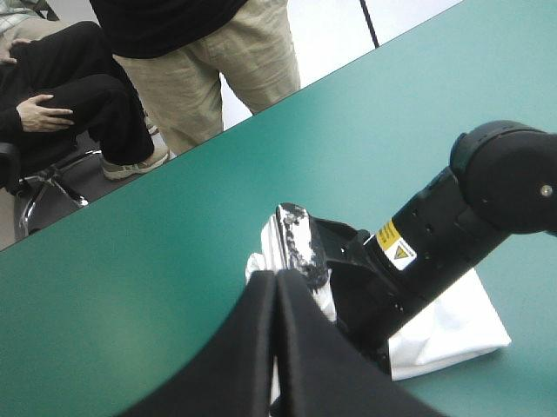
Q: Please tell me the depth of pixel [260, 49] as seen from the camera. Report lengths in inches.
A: approx. 35.1 in
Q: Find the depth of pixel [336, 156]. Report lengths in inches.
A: approx. 24.6 in
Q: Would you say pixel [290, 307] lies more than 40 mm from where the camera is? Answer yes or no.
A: yes
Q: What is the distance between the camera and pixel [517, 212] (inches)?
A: approx. 10.3 in
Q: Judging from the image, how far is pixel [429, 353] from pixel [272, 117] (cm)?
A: approx. 41.7 cm
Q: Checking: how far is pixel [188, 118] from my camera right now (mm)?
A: approx. 973 mm
